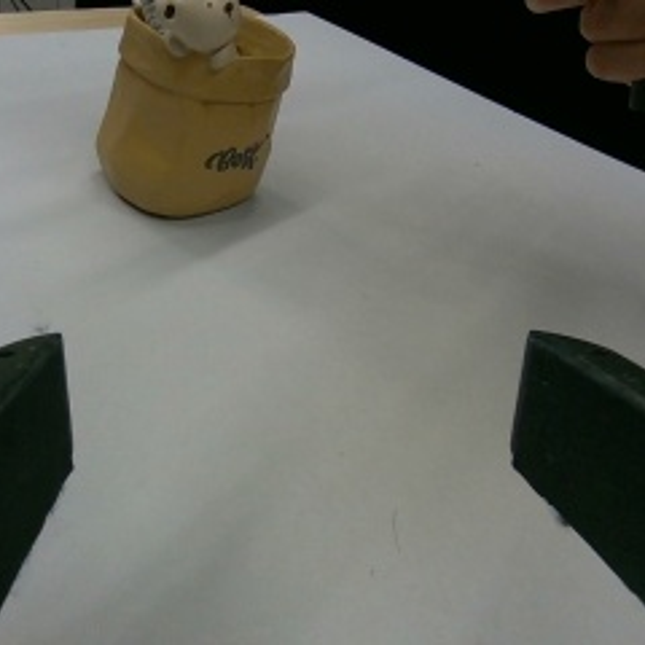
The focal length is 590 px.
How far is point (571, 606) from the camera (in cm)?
17.5
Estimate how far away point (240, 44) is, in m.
0.29
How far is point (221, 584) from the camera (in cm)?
15.6
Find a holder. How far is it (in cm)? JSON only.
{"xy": [197, 127], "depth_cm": 24.8}
